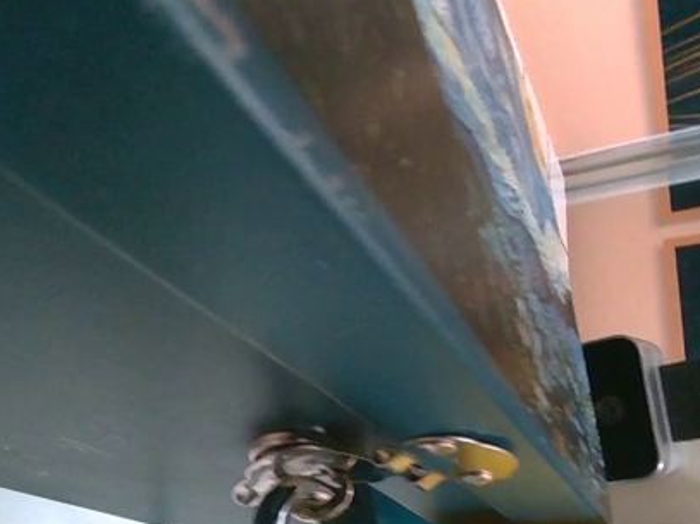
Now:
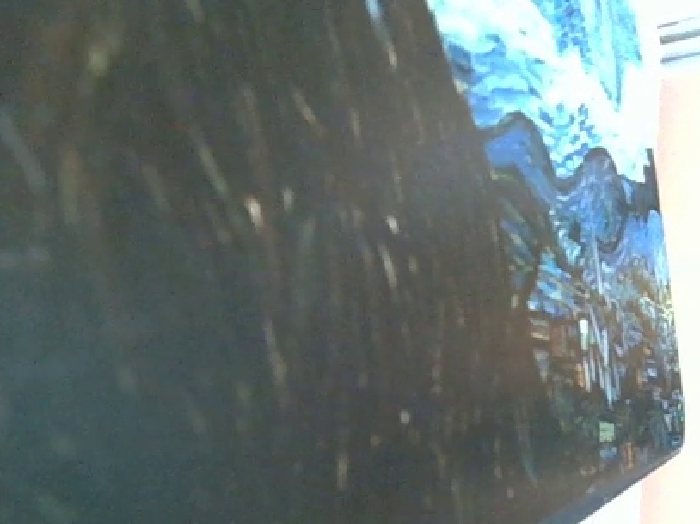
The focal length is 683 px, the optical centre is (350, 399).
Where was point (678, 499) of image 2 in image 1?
out of view
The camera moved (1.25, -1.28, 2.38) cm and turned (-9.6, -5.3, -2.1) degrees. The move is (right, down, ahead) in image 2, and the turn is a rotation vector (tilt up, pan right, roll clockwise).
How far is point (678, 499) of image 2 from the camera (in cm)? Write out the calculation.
Match in image 1: out of view, so can't triangulate
Estimated depth: about 65.7 cm
